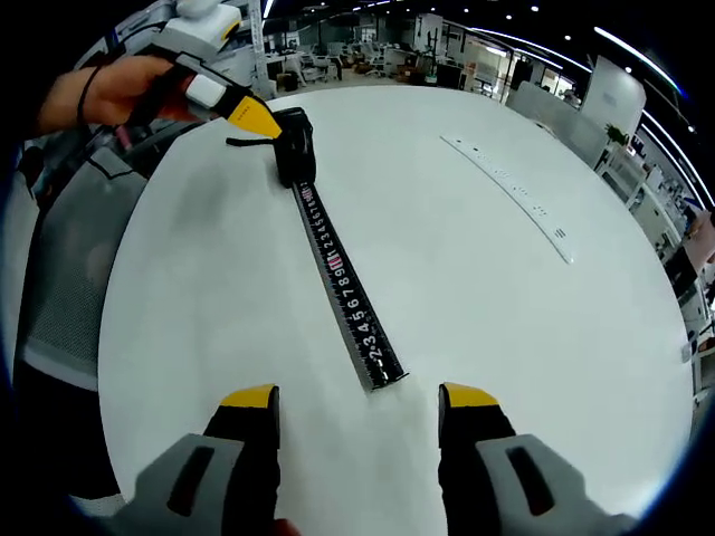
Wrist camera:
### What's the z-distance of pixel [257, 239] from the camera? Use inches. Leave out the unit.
8.5

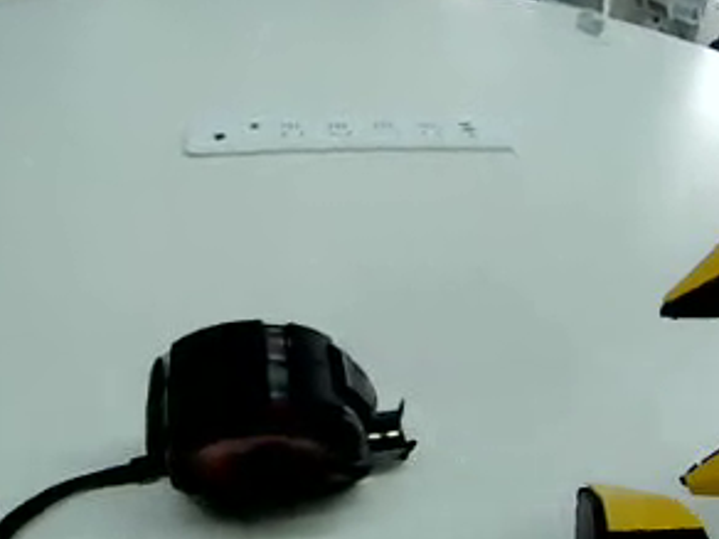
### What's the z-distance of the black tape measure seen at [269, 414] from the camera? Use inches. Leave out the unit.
6.7

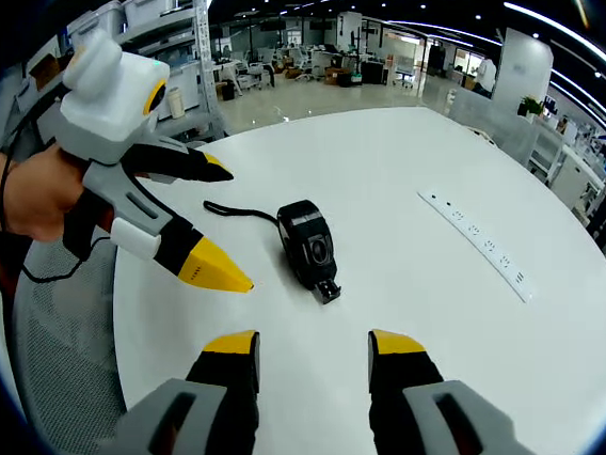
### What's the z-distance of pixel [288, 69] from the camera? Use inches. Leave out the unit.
164.1

